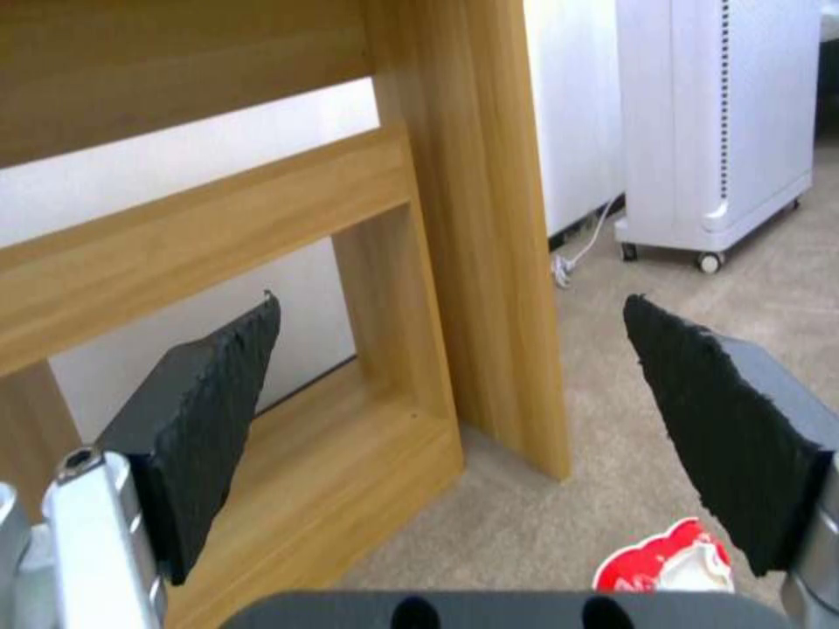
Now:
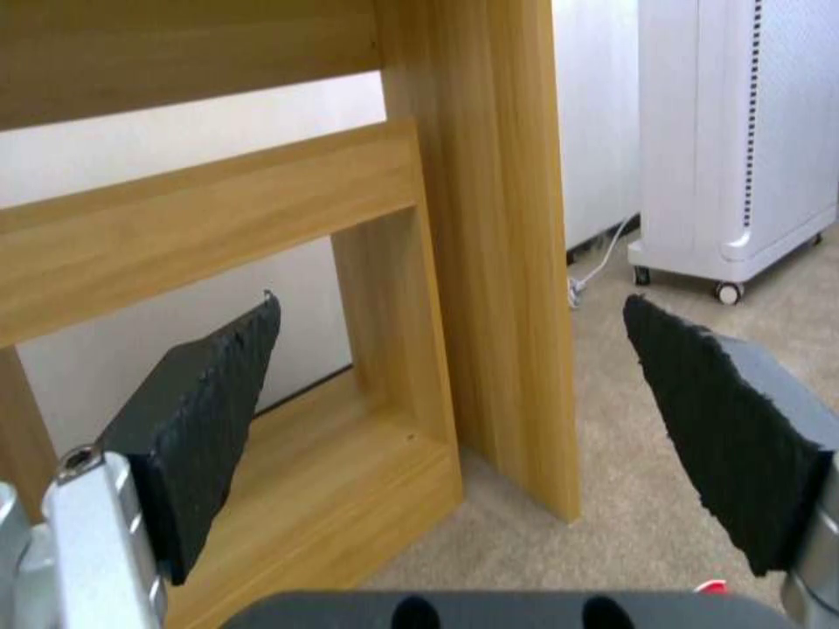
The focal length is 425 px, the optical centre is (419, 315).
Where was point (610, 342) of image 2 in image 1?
[599, 317]
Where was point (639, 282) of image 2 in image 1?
[626, 258]
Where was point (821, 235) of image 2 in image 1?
[797, 200]
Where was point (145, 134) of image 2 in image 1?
[152, 151]
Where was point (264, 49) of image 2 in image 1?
[263, 66]
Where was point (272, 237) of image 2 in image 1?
[281, 240]
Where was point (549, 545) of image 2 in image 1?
[543, 503]
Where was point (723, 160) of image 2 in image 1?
[699, 136]
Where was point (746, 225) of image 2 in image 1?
[724, 197]
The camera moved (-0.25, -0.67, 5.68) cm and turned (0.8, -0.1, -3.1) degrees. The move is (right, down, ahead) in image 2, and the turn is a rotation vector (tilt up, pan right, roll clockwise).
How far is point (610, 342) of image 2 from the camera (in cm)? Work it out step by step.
Match in image 1: (599, 317)
Lens distortion: small
Without the rotation = (599, 317) rotated by (-0.8, 0.1, 3.1) degrees = (599, 333)
Shift in x = 599 - 610 = -11 px
Pixels from centre = 599 - 419 = 180 px
Depth = (focal length * move right - pixels from centre * move ahead) / shift = (425 * (-0.25) - 180 * 5.68) / (-11) = (-106.25 - 1022.4) / (-11) = -1128.65 / (-11) = 102.6 cm
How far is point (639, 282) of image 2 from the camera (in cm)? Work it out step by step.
Match in image 1: (626, 258)
Lens distortion: small, but non-square pixels can throw off triangulation
Depth by eye: about 127.7 cm
